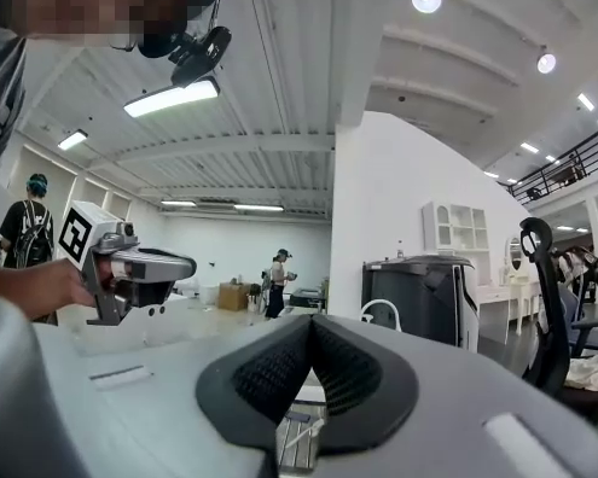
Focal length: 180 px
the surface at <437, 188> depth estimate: 2.34m.
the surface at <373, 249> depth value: 2.29m.
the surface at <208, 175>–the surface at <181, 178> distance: 0.81m.
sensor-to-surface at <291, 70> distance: 1.25m.
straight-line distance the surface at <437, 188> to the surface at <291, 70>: 2.62m.
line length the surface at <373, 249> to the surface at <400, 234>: 0.45m.
